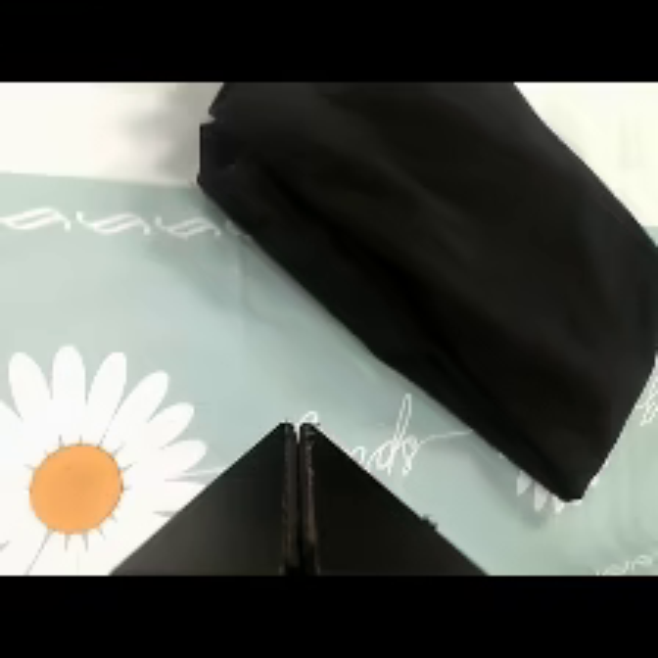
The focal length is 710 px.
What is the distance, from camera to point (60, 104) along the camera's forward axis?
0.970 feet

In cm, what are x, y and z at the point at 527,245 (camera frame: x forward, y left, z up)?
(42.6, -13.3, 5.8)

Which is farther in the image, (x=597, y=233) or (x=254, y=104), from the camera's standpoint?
(x=597, y=233)

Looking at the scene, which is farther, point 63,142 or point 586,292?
point 586,292

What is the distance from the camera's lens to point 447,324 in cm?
39.3

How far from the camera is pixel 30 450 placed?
28.6 cm

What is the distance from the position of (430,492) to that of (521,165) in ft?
0.66

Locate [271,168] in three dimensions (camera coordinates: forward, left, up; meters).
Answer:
(0.340, 0.017, 0.083)

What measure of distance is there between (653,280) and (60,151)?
40.2 centimetres

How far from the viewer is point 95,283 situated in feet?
0.99

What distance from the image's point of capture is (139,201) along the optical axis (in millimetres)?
314

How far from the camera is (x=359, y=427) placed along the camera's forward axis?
0.38m

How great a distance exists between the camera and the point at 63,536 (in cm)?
29.3

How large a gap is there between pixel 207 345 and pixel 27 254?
88 millimetres

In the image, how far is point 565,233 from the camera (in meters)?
0.44

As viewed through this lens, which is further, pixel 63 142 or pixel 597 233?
pixel 597 233

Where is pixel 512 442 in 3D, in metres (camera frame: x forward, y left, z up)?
(0.432, -0.126, -0.062)

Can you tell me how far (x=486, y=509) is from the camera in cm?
42.5

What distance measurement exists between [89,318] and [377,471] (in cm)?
17.3

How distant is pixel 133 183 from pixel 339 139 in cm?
10.5

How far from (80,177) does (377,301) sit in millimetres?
161
